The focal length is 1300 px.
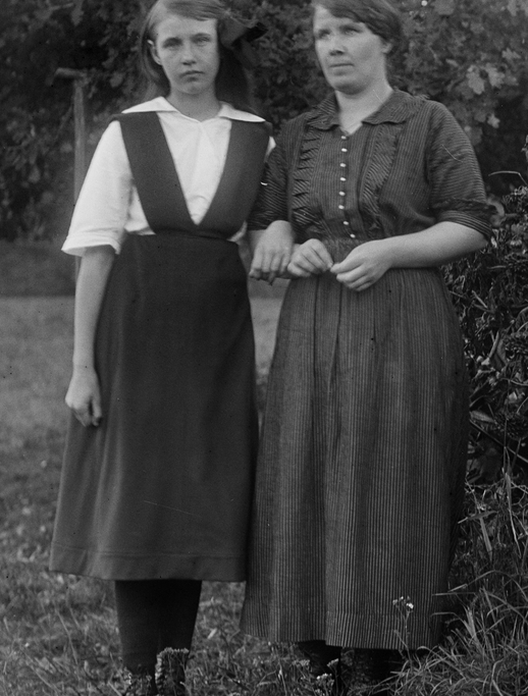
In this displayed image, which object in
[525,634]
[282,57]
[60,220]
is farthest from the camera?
[60,220]

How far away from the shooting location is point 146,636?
3.49m

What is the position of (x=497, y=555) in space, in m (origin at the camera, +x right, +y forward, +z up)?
(0.59, 3.29, -0.52)

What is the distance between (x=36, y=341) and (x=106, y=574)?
4722 mm

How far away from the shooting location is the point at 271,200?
3.45 metres

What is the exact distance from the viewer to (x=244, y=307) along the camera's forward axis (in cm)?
346

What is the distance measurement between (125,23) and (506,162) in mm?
1448

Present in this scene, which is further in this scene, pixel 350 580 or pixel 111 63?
pixel 111 63

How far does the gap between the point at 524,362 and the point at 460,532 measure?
49cm

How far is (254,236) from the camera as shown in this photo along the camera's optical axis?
348 cm

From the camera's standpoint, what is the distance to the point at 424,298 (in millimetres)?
3269

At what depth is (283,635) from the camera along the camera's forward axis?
325 centimetres

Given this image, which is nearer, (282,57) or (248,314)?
(248,314)

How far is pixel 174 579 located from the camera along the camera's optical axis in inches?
138

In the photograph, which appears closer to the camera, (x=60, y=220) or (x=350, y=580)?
(x=350, y=580)

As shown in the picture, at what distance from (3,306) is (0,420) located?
2.32 ft

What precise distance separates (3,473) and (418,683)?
15.2ft

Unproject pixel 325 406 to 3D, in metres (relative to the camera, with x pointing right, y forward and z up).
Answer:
(0.15, 3.27, -0.15)

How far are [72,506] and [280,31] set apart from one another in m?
1.96

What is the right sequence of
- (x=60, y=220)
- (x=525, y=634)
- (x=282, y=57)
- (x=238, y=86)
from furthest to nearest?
(x=60, y=220) → (x=282, y=57) → (x=238, y=86) → (x=525, y=634)

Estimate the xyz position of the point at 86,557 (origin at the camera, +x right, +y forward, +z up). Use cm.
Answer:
(-46, 341, -54)

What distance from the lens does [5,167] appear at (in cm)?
542

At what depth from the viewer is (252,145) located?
3474 mm
